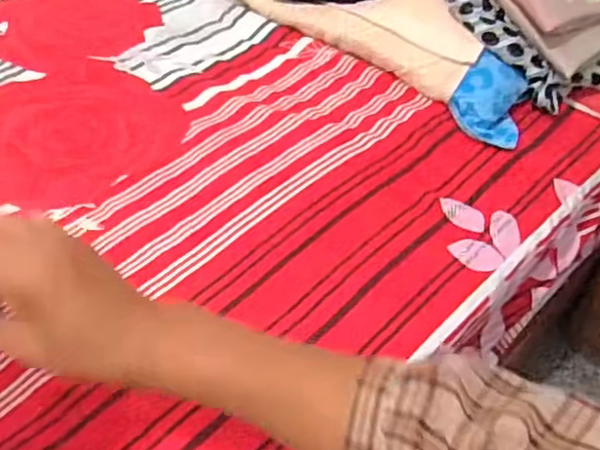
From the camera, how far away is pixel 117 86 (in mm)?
841

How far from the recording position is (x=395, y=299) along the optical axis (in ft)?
2.097

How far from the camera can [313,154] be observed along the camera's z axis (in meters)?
0.755

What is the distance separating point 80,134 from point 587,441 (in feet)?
2.129

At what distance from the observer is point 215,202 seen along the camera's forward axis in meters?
0.708

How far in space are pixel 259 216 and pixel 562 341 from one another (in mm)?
690

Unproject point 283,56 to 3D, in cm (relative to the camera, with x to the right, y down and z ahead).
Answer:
(-2.2, -23.4, 88.6)

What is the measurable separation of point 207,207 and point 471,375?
16.21 inches

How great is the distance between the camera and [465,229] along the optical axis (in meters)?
0.686

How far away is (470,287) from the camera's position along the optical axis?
25.71 inches

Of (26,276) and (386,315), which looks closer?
(26,276)

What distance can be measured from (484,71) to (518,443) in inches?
22.27

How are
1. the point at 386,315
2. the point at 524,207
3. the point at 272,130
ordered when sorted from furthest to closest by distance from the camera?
the point at 272,130 > the point at 524,207 > the point at 386,315

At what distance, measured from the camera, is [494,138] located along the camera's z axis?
2.526 feet

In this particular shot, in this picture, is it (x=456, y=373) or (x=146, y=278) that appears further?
(x=146, y=278)

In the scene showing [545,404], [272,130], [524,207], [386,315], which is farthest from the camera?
[272,130]

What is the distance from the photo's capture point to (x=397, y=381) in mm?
346

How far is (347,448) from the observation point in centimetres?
33.7

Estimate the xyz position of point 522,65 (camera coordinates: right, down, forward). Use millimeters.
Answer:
(272, -194, 771)

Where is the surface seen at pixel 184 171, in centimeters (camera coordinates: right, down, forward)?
(-13.3, -6.2, 74.5)

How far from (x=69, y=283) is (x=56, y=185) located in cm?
41.3

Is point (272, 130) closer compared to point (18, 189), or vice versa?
point (18, 189)

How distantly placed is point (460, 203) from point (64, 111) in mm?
494
